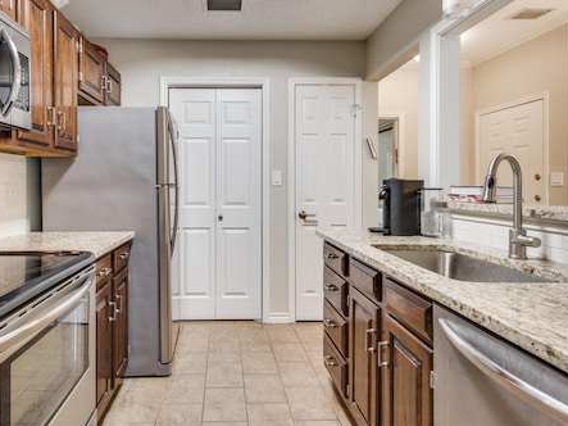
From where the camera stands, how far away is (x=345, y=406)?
2129mm

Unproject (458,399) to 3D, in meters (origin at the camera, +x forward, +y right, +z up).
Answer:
(1.07, 0.43, -0.47)

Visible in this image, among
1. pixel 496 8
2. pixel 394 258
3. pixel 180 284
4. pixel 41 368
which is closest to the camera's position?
pixel 41 368

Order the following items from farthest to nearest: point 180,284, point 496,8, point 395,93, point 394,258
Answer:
point 395,93
point 180,284
point 496,8
point 394,258

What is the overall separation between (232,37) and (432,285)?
2.72m

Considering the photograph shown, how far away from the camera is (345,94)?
341 centimetres

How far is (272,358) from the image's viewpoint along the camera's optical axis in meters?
2.72

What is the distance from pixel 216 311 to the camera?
3373 mm

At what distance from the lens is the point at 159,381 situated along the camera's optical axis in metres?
2.31

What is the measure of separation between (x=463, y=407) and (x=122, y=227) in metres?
1.89

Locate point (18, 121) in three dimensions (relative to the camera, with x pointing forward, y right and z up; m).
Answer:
(1.39, -1.06, 0.36)

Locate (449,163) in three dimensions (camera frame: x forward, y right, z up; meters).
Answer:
(2.29, 0.91, 0.28)

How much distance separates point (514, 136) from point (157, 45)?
3602 mm

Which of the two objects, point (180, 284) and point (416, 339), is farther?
point (180, 284)

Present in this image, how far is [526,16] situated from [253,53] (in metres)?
2.42

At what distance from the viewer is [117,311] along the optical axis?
203 centimetres

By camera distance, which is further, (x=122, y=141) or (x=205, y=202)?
(x=205, y=202)

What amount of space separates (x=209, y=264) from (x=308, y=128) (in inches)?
57.5

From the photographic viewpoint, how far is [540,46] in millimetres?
3958

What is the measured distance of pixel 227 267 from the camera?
11.1 feet

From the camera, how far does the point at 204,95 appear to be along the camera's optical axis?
127 inches

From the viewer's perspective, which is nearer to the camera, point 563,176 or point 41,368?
point 41,368

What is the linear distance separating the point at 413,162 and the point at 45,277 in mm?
4163
